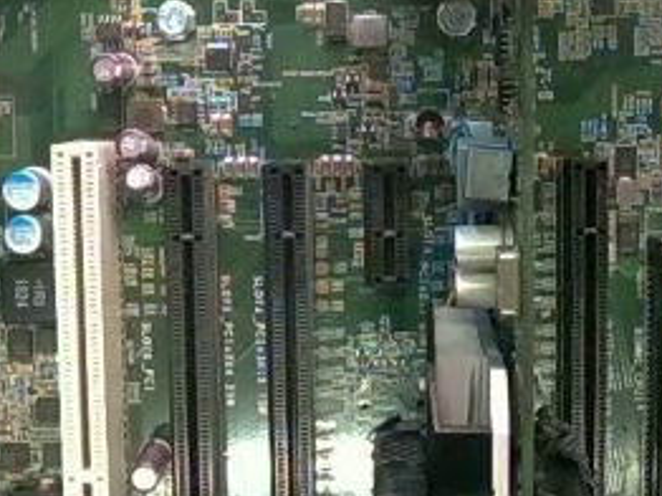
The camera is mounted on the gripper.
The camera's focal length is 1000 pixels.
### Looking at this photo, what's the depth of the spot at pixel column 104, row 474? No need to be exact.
Along the camera's viewing axis, the spot at pixel column 104, row 474 is 0.21 m out.

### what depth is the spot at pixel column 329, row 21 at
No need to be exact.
In camera coordinates, the spot at pixel column 329, row 21 has a depth of 0.20 m.

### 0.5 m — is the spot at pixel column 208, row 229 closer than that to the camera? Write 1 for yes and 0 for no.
1

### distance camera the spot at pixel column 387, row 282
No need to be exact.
The spot at pixel column 387, row 282 appears at a camera distance of 0.21 m.

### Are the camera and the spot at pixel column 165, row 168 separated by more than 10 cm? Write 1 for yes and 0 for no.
1

